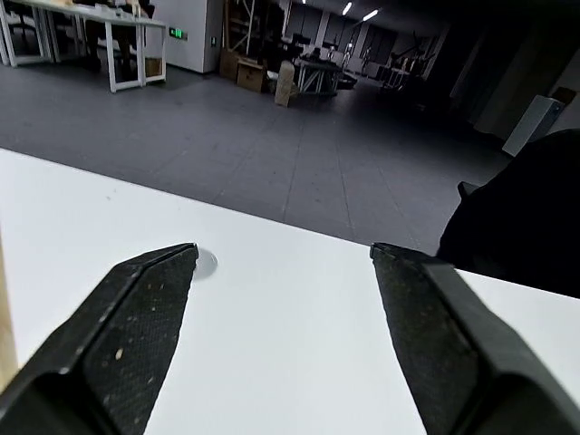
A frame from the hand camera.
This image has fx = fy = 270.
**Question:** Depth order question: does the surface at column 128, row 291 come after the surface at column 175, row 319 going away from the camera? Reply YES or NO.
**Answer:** NO

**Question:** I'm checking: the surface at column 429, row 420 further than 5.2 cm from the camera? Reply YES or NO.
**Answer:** YES

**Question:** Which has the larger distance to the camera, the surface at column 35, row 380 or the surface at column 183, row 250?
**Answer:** surface at column 183, row 250

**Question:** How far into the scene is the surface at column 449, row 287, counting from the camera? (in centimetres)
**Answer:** 6.6

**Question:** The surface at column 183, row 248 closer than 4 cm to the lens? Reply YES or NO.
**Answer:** NO

